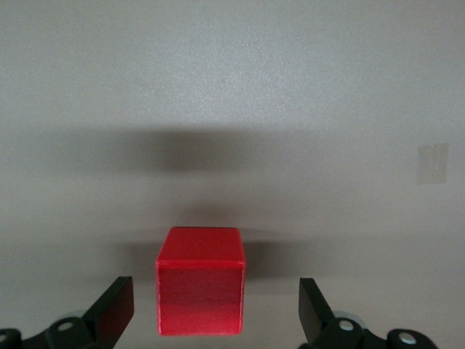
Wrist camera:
Does the red block at 200,261 measure less than 1 in from side to side? no
